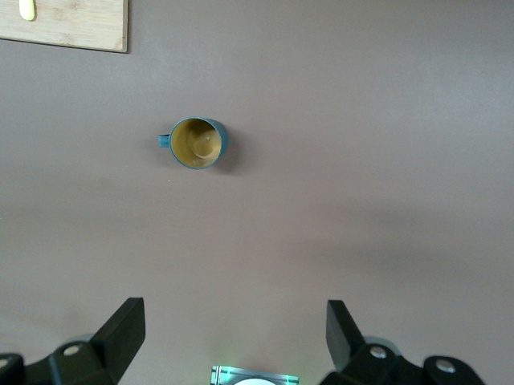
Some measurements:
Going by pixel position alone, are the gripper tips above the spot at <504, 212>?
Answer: no
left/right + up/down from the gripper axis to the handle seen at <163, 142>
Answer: 139 mm left, then 103 mm up
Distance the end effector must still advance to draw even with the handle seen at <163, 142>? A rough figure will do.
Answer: 350 mm
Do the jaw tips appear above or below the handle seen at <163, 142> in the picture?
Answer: below
